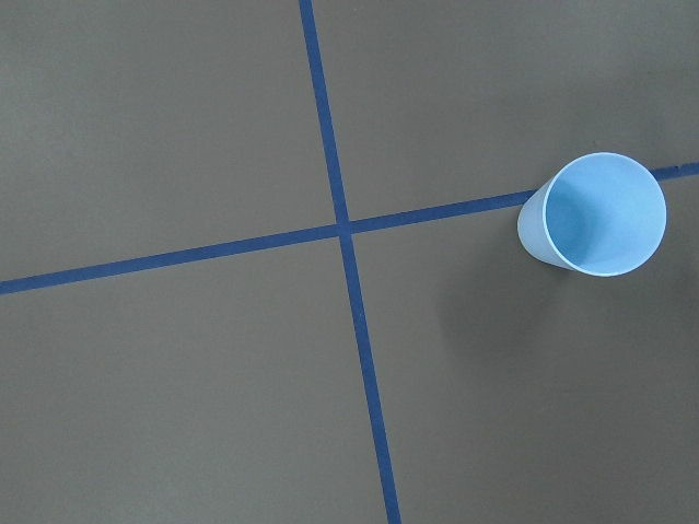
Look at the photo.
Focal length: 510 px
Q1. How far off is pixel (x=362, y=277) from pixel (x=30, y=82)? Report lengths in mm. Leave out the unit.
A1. 311

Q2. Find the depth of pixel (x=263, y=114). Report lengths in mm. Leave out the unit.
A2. 405

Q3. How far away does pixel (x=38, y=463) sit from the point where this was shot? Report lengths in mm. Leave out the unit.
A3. 399

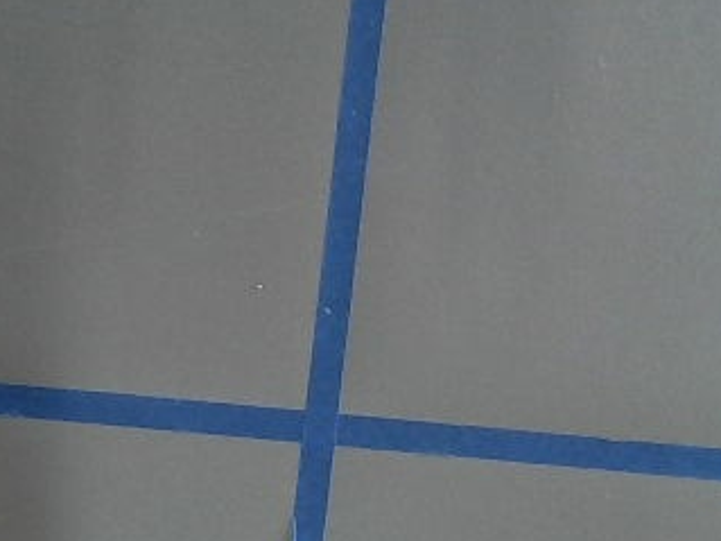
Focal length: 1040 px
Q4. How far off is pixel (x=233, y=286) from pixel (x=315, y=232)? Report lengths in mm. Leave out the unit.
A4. 29

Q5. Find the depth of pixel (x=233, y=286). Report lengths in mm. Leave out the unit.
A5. 309

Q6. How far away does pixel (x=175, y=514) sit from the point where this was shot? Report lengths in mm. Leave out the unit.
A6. 309

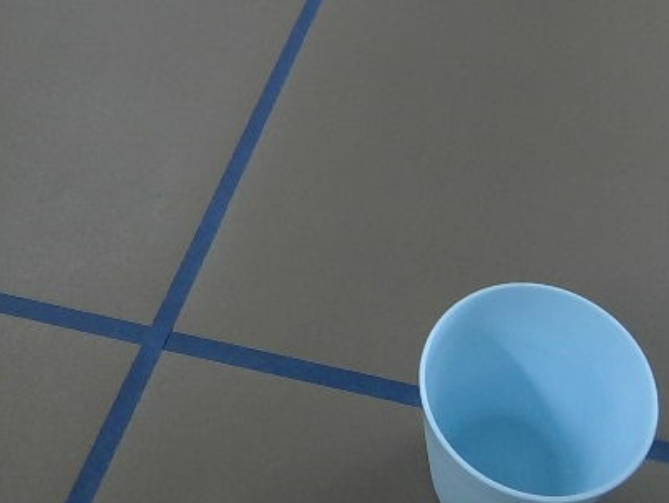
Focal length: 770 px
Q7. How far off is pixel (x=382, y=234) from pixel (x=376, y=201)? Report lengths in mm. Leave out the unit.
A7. 23

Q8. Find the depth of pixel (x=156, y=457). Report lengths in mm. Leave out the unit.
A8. 331

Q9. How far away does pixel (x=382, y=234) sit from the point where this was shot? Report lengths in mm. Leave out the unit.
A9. 395

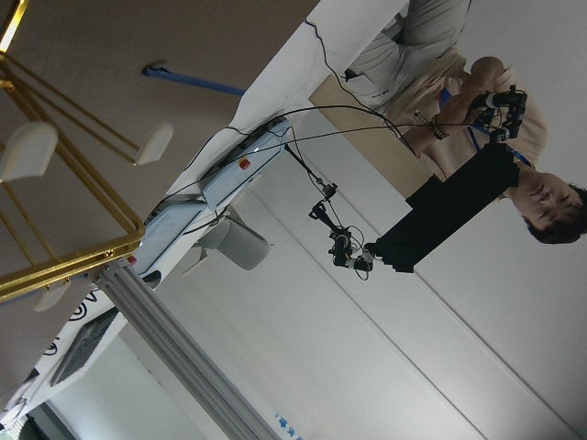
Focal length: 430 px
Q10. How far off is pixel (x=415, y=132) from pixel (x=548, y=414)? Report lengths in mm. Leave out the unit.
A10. 1957

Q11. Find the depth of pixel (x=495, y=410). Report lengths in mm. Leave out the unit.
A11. 2446

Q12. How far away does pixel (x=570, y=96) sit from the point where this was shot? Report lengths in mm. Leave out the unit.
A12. 2037

